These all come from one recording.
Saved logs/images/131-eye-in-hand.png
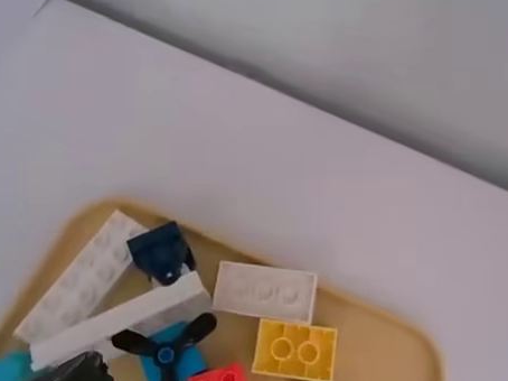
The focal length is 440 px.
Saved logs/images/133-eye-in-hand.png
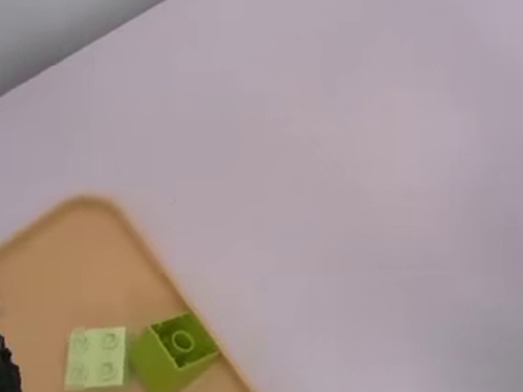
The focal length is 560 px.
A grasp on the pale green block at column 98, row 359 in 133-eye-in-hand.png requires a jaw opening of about 3.4 cm.
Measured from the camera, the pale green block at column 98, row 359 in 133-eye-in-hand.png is 31.3 cm away.
